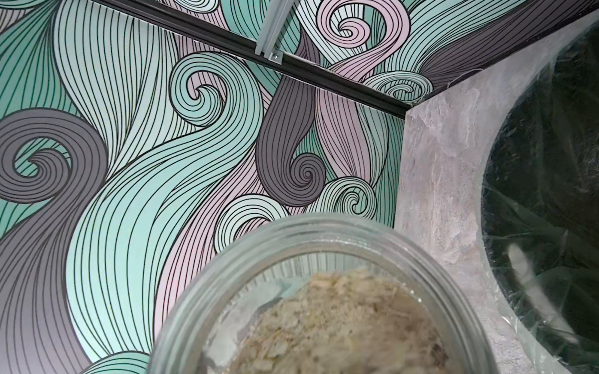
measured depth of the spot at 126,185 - 57.6 centimeters
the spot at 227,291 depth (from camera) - 7.6 centimeters
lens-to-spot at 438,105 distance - 61.2 centimeters
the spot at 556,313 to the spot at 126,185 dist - 64.1 centimeters
